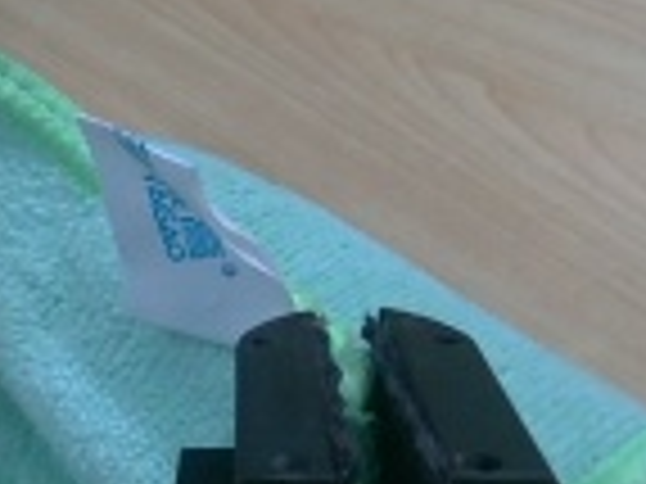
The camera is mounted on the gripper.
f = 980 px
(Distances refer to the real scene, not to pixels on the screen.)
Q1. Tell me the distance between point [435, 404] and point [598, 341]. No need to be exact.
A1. 12 cm.

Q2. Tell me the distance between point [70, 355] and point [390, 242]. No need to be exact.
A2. 11 cm.

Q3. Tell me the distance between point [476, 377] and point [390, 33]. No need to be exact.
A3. 21 cm.

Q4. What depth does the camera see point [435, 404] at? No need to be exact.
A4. 9 cm.

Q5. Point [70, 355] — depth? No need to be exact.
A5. 12 cm.

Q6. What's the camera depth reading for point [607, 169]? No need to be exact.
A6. 23 cm.

